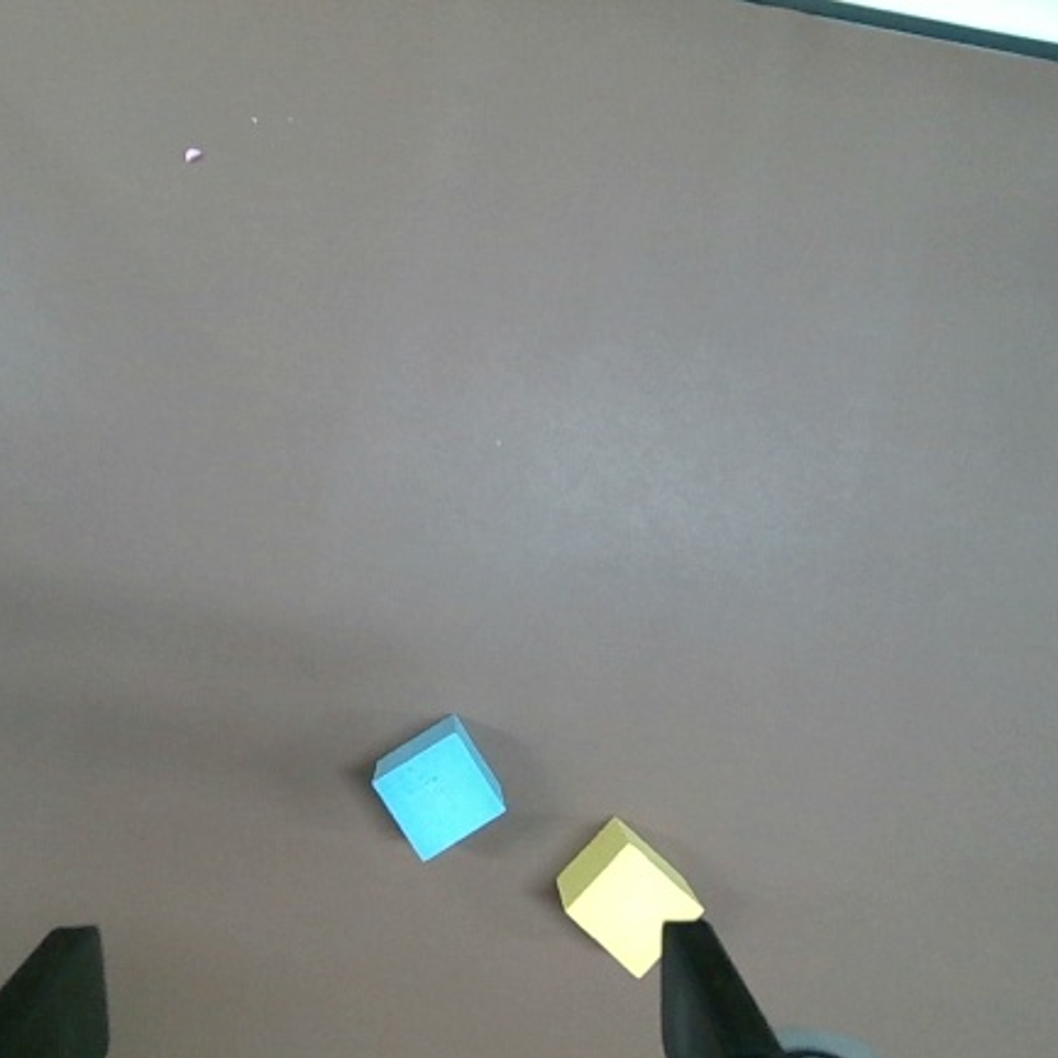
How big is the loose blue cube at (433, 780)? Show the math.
Physical span ~ 6.8 cm
Opposite edges: (409, 741), (468, 837)
Span in pixels = sqrt((468 - 409)**2 + (837 - 741)**2) = 113 px
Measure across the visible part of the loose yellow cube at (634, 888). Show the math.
Physical span ~ 6.6 cm
Opposite edges: (589, 936), (663, 858)
Span in pixels = sqrt((663 - 589)**2 + (936 - 858)**2) = 108 px
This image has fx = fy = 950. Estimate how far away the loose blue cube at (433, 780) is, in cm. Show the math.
Distance = focal length * physical span / span in pixels = 950 * 6.8 / 113 = 57.2 cm
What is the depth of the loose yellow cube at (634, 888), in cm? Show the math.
Distance = focal length * physical span / span in pixels = 950 * 6.6 / 108 = 58.1 cm
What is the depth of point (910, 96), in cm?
59.8
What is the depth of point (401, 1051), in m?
0.644
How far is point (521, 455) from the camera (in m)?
0.618
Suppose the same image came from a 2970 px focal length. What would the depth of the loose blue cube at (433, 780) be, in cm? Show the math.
Distance = focal length * physical span / span in pixels = 2970 * 6.8 / 113 = 178.7 cm
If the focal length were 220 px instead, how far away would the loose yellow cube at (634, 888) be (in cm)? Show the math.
Distance = focal length * physical span / span in pixels = 220 * 6.6 / 108 = 13.4 cm
